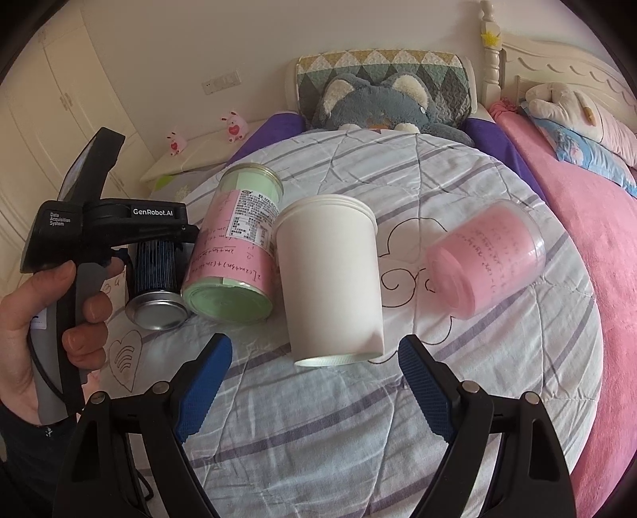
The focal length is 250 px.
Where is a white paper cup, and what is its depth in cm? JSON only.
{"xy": [326, 234], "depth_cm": 13.8}
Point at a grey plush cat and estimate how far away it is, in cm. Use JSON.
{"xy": [401, 105], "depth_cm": 61.6}
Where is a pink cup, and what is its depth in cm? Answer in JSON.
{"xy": [494, 254], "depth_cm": 11.4}
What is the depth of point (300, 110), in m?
0.837
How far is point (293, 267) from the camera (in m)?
0.142
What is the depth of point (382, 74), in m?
0.645
